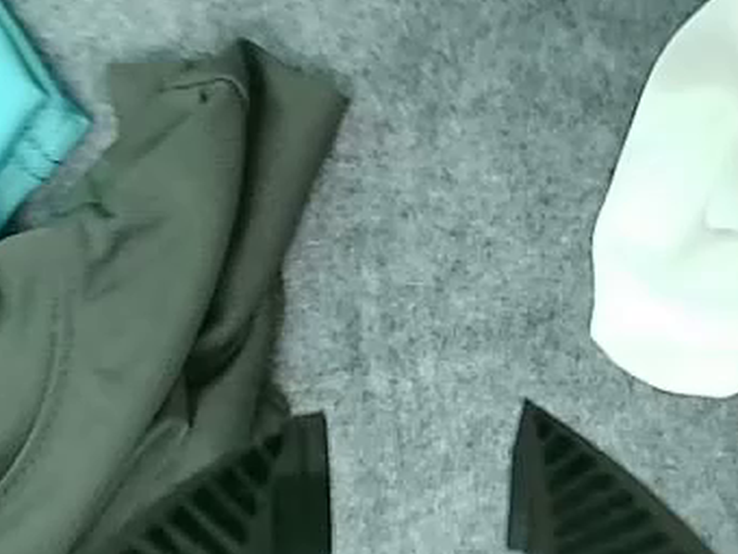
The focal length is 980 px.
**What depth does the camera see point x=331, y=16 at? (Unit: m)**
0.215 m

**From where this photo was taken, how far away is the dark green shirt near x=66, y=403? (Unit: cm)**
20.7 cm

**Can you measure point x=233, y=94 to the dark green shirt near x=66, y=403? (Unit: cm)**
7.3 cm

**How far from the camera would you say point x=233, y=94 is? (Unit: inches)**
7.9 in

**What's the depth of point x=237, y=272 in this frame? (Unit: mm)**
215 mm

